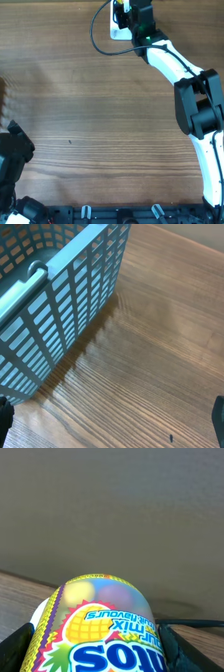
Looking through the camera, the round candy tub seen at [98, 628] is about 70 mm away.
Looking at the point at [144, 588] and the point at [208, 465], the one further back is the point at [144, 588].
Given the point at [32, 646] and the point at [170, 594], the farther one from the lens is the point at [170, 594].
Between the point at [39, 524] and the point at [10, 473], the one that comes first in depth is the point at [10, 473].
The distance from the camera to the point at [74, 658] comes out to 61 mm.
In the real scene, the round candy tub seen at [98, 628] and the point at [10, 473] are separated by 174 mm, point to point.
